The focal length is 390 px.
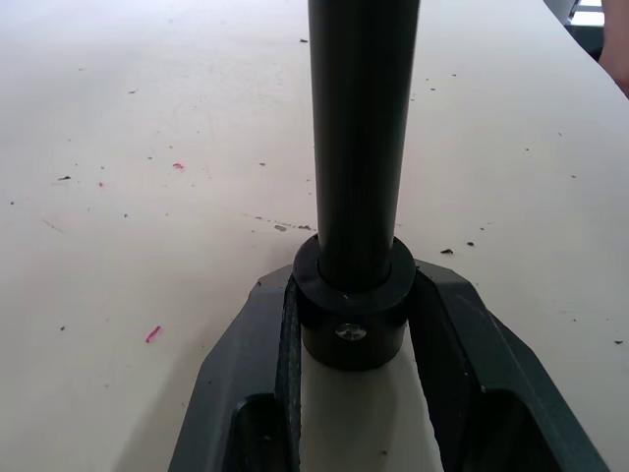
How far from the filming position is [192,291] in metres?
0.116

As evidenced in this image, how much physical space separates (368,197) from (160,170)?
118 mm

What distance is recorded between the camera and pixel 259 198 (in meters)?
0.147

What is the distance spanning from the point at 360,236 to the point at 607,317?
86 mm

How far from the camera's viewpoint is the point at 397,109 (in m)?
0.062

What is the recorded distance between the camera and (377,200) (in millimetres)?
70

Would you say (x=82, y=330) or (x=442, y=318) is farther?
(x=82, y=330)

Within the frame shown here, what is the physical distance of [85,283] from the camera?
0.389 ft

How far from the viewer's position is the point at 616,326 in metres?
0.107

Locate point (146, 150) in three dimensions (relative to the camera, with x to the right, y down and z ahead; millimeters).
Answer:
(-72, -36, 171)

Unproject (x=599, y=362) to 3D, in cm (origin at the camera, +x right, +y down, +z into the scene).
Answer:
(7.5, 3.3, 9.9)

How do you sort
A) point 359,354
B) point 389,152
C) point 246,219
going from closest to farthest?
point 389,152 < point 359,354 < point 246,219

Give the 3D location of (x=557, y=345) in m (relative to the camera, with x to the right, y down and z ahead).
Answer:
(0.066, 0.030, 0.102)

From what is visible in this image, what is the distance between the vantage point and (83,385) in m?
0.096

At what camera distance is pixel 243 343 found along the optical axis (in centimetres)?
6.6

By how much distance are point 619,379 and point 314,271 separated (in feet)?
0.271

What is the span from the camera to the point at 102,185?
0.154 m

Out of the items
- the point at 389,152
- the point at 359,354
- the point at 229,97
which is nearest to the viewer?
the point at 389,152

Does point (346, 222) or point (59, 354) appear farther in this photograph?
point (59, 354)

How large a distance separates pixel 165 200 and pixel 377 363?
0.099m

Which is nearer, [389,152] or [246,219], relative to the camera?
[389,152]
